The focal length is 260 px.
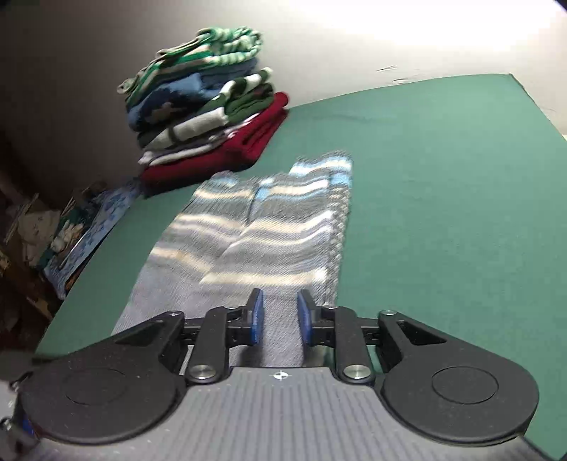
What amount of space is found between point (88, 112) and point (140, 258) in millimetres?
747

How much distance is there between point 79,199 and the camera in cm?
71.0

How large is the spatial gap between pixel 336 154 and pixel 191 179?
0.267m

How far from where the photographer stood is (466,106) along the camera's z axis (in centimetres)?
26.5

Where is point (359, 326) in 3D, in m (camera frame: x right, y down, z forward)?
(0.026, 0.033, 0.082)

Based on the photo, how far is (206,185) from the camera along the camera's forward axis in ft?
1.036

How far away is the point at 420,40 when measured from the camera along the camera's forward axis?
327 millimetres

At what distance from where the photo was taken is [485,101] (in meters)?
0.256

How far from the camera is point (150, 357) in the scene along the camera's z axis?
0.057 m

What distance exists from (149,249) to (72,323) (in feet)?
0.659

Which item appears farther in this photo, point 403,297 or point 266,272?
point 266,272

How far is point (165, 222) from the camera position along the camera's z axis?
15.00 inches

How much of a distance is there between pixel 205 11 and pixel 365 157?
46.2 centimetres

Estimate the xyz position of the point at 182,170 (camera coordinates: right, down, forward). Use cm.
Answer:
(-17.1, -10.1, 42.2)

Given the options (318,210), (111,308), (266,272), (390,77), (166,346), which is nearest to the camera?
(166,346)

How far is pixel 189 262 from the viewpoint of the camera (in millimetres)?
236

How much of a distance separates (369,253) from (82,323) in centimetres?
39.9

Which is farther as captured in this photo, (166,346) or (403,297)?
(403,297)

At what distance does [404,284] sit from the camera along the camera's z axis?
158mm

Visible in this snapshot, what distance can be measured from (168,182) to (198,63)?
0.744 feet

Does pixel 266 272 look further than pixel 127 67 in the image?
No

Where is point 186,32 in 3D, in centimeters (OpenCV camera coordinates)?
(-21.1, -43.6, 43.3)

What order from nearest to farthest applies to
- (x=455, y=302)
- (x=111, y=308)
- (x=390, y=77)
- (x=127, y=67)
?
(x=455, y=302), (x=111, y=308), (x=390, y=77), (x=127, y=67)
